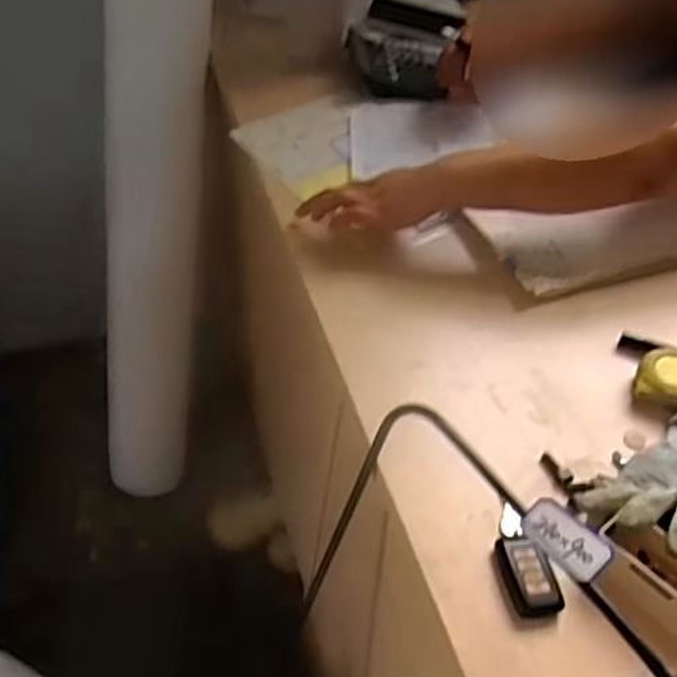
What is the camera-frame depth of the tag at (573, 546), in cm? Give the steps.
Edge pixels: (528, 509), (604, 569)
True span across the view ~ 7.0 cm
Span in the image = sqrt((604 - 528)**2 + (569 - 509)**2) = 97 px
Focal length ~ 760 px
Depth = focal length * true span / span in the image = 760 * 7.0 / 97 = 54.8 cm
